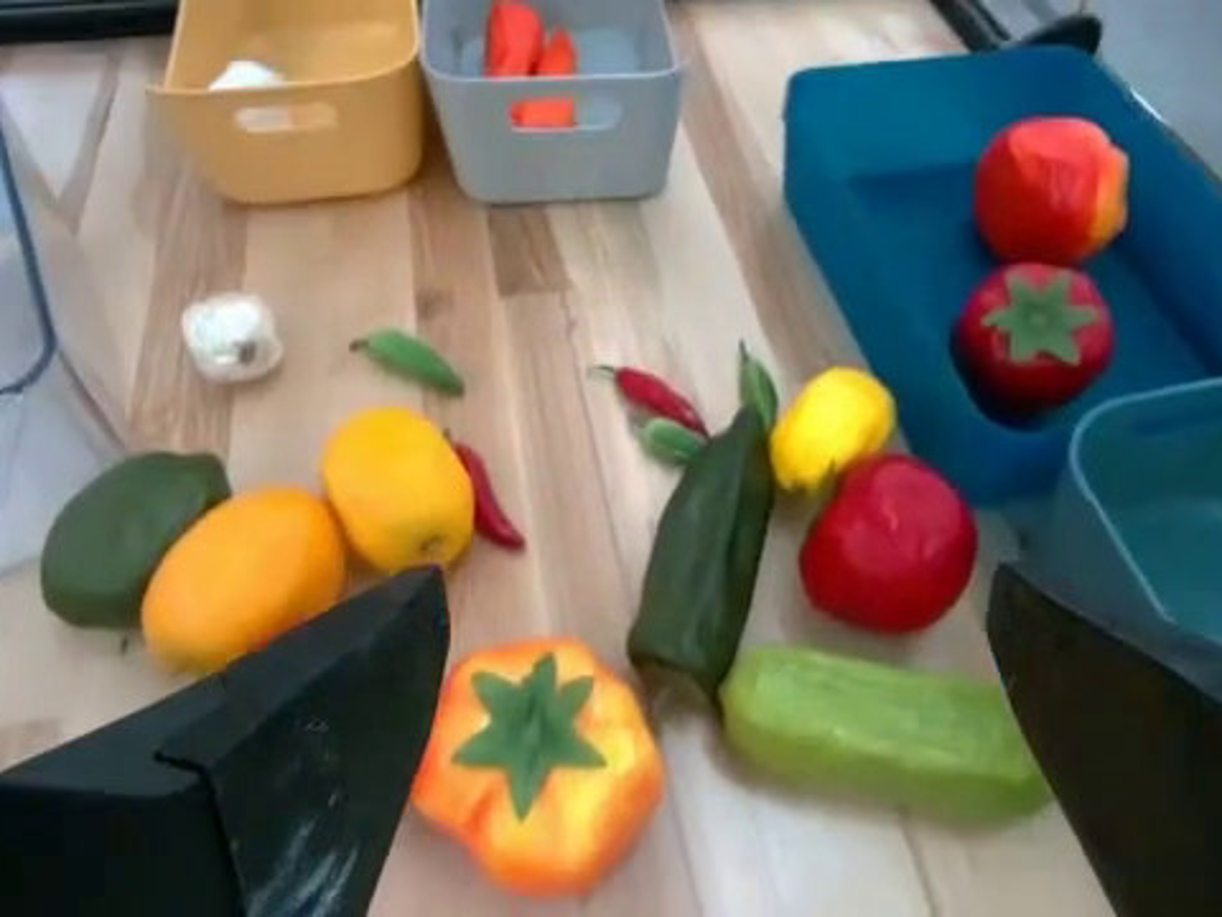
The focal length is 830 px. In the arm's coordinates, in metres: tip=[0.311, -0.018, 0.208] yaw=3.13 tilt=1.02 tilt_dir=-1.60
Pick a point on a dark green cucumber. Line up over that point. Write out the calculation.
Dark green cucumber: at (688, 627)
Going straight down, the gripper lands at: (658, 909)
Offset right in the image: about 0.010 m
Offset up in the image: about 0.086 m
Image right, in the arm's axes = (cos(yaw), sin(yaw)) = (cos(3.13), sin(3.13)) = (-1.000, 0.012)
Image up, in the arm's axes = (-sin(yaw), cos(yaw)) = (-0.012, -1.000)
Move = offset right * image right + offset up * image up = 0.010 * (-1.000, 0.012) + 0.086 * (-0.012, -1.000) = (-0.011, -0.086) m
New position = tip + move = (0.311, -0.018) + (-0.011, -0.086) = (0.300, -0.104) m
Length of the move = sqrt((-0.011)^2 + (-0.086)^2) = 0.087 m
Already lined up (within 0.02 m)? 0.087 >= 0.02, so no
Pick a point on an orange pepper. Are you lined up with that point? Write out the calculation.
Orange pepper: at (540, 767)
Going straight down, the gripper lands at: (658, 909)
Offset right in the image: about -0.037 m
Offset up in the image: about 0.027 m
Image right, in the arm's axes = (cos(yaw), sin(yaw)) = (cos(3.13), sin(3.13)) = (-1.000, 0.012)
Image up, in the arm's axes = (-sin(yaw), cos(yaw)) = (-0.012, -1.000)
Move = offset right * image right + offset up * image up = -0.037 * (-1.000, 0.012) + 0.027 * (-0.012, -1.000) = (0.037, -0.027) m
New position = tip + move = (0.311, -0.018) + (0.037, -0.027) = (0.348, -0.045) m
Length of the move = sqrt(0.037^2 + (-0.027)^2) = 0.046 m
Lined up (within 0.02 m)? 0.046 >= 0.02, so no
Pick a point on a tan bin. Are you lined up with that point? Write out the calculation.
Tan bin: at (314, 138)
Going straight down, the gripper lands at: (658, 909)
Offset right in the image: about -0.183 m
Offset up in the image: about 0.353 m
Image right, in the arm's axes = (cos(yaw), sin(yaw)) = (cos(3.13), sin(3.13)) = (-1.000, 0.012)
Image up, in the arm's axes = (-sin(yaw), cos(yaw)) = (-0.012, -1.000)
Move = offset right * image right + offset up * image up = -0.183 * (-1.000, 0.012) + 0.353 * (-0.012, -1.000) = (0.179, -0.355) m
New position = tip + move = (0.311, -0.018) + (0.179, -0.355) = (0.490, -0.373) m
Length of the move = sqrt(0.179^2 + (-0.355)^2) = 0.398 m
Lined up (within 0.02 m)? 0.398 >= 0.02, so no
